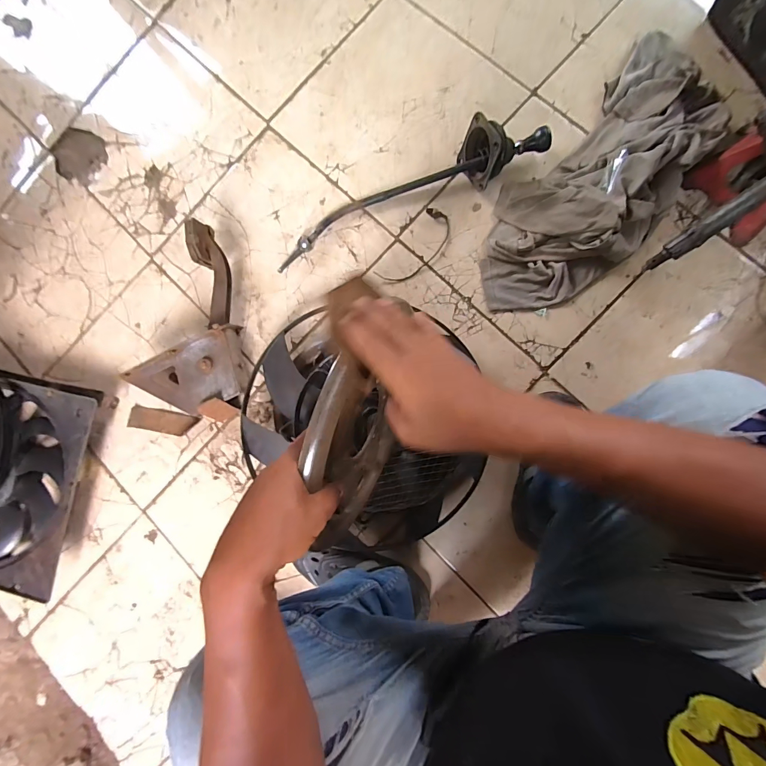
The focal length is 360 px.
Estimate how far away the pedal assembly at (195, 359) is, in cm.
76.5
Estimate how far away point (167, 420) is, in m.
0.810
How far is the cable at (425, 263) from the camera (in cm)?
77.1
